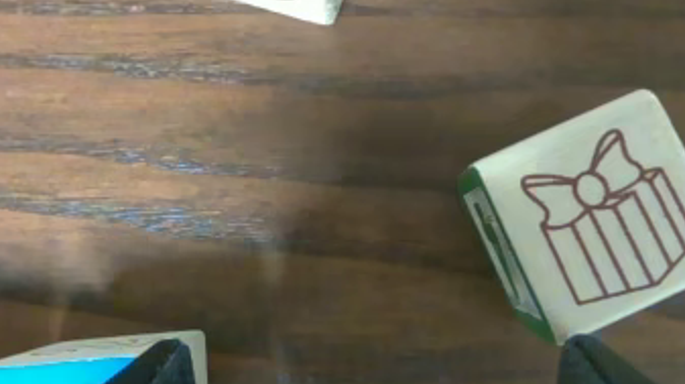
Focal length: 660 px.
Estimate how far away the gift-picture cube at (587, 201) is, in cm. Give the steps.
True size ≈ 2.9 cm
Edges: (554, 128), (637, 309)
Apparent size = √((637 − 554)² + (309 − 128)²) = 199 px
Distance = focal length × true size ÷ apparent size = 660 × 2.9 ÷ 199 = 9.6 cm
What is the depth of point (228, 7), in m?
0.136
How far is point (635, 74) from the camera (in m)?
0.132
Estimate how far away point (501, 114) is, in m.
0.131
